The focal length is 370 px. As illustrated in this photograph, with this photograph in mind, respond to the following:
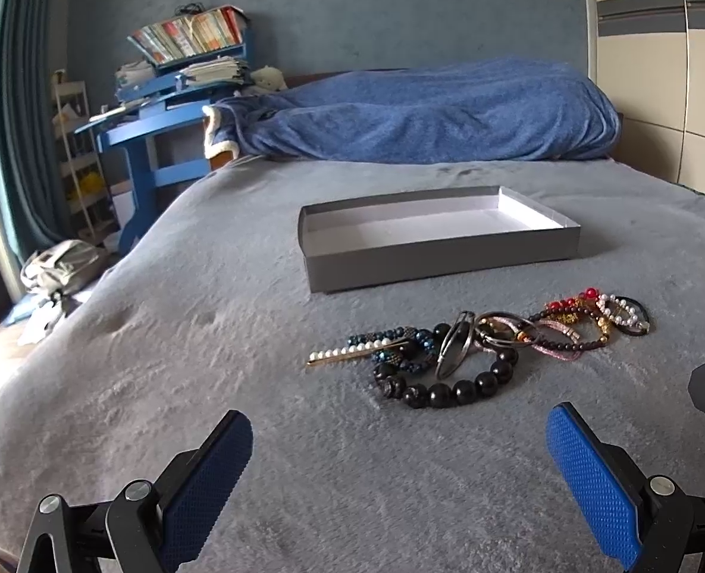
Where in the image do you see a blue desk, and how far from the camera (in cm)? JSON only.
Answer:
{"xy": [144, 135], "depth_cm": 143.4}

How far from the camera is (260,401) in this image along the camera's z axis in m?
0.216

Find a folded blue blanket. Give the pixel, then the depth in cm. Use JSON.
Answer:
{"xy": [430, 119], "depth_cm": 105.4}

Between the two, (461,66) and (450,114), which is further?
(461,66)

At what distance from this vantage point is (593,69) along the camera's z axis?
5.170 ft

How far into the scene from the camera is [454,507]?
0.447 feet

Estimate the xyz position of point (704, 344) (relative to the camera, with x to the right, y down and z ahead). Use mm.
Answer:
(281, 43, 190)

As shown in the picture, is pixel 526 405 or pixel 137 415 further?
pixel 137 415

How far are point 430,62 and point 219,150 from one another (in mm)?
1269

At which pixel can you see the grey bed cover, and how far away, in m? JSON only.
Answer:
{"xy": [341, 511], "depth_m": 0.143}

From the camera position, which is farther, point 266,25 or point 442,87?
point 266,25

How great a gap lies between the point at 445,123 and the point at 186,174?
4.541ft

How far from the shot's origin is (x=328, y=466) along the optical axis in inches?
6.58

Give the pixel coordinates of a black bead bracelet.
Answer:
(445, 392)

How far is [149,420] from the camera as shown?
20.4 centimetres

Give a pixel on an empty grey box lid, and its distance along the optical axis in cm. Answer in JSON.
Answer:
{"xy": [441, 258], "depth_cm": 33.0}

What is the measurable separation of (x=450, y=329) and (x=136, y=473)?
228 millimetres

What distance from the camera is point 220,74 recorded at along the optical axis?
3.895ft

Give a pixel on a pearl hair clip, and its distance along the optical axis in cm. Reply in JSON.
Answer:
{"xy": [341, 355], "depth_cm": 24.6}

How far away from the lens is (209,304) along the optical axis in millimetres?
340

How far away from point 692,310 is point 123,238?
2060mm

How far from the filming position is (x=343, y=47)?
5.329 ft

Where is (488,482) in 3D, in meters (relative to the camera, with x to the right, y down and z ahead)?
(0.061, 0.091, 0.144)
